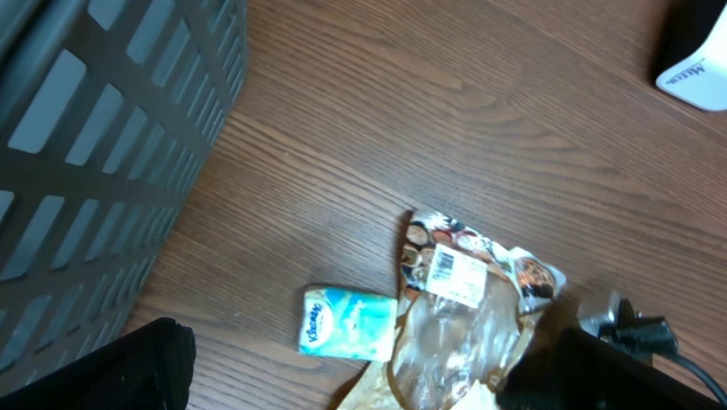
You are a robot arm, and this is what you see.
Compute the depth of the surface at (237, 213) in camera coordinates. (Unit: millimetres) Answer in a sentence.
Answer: The surface at (237, 213) lies at roughly 327 millimetres from the camera.
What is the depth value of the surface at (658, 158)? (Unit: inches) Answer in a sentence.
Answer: The z-distance from the camera to the surface at (658, 158) is 15.6 inches.
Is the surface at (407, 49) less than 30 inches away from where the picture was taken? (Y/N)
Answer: Y.
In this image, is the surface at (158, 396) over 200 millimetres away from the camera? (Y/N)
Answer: N.
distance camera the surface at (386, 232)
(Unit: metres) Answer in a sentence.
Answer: The surface at (386, 232) appears at a camera distance of 0.346 metres.
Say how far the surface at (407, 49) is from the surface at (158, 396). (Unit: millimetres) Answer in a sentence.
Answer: In the real scene, the surface at (407, 49) and the surface at (158, 396) are separated by 344 millimetres, point to point.
